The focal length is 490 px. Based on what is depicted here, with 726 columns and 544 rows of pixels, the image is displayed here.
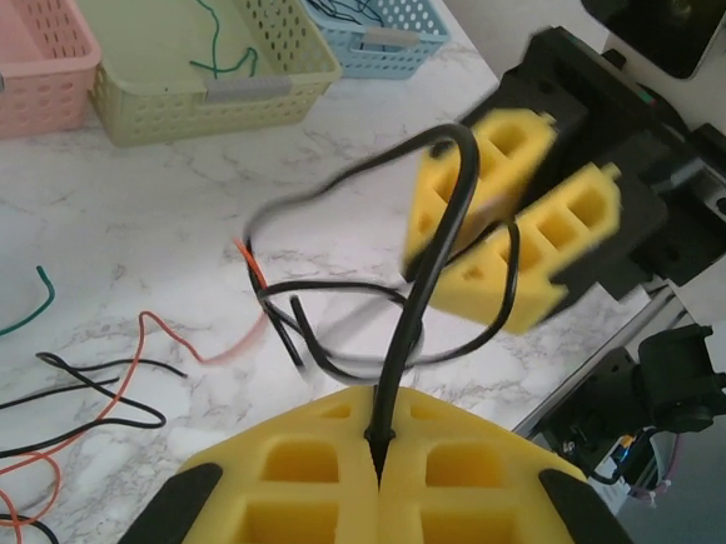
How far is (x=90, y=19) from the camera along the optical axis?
44.8cm

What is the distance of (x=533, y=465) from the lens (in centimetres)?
6.5

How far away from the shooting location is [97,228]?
37.2 centimetres

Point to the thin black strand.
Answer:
[418, 293]

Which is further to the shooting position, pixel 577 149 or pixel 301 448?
pixel 577 149

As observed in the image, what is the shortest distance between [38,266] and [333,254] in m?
0.234

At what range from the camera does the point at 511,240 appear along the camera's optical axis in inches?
5.61

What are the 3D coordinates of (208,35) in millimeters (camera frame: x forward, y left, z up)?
(509, 162, 248)

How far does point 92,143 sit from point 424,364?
343mm

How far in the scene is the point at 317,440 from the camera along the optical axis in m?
0.072

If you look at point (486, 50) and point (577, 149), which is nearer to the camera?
point (577, 149)

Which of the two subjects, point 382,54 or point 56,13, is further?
point 382,54

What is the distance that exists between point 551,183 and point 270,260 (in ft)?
0.957

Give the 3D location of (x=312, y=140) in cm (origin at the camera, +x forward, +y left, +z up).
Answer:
(51.9, 5.4, 14.0)

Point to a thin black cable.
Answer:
(367, 165)

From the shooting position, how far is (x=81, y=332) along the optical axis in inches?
13.25

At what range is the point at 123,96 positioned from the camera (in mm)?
351

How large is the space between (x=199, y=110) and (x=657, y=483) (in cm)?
61.0

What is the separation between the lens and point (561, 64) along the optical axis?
15.8 cm
